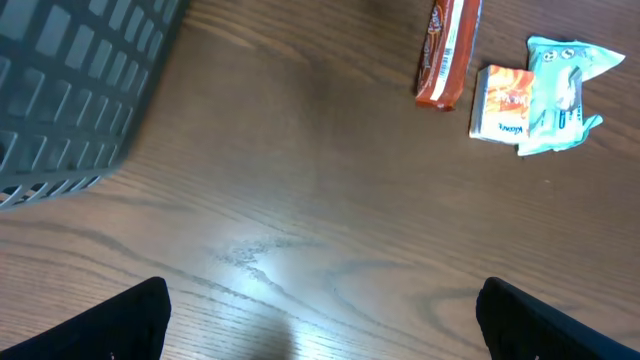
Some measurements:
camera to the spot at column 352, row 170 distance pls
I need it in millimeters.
348 millimeters
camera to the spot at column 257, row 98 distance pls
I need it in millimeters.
339 millimeters
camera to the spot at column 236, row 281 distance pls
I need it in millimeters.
339 millimeters
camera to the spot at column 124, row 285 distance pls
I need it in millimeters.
329 millimeters
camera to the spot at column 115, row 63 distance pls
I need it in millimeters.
241 millimeters
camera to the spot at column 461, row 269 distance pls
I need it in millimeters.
360 millimeters
